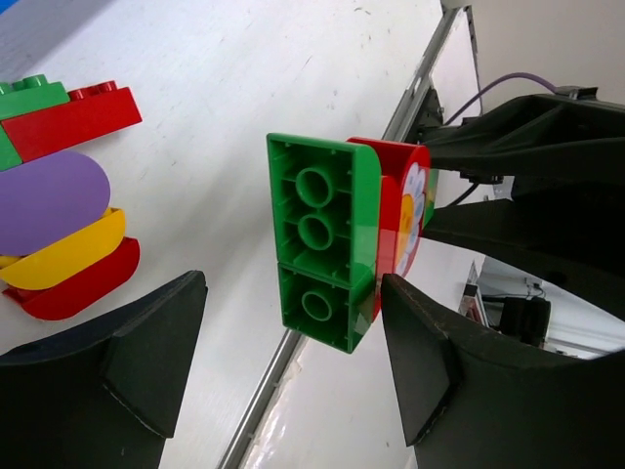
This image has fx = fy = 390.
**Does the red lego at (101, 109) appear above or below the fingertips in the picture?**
Above

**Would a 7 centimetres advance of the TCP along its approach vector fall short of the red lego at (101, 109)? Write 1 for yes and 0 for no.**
1

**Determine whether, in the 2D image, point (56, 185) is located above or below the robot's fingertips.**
Above

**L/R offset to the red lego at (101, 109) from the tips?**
Left 0.100 metres

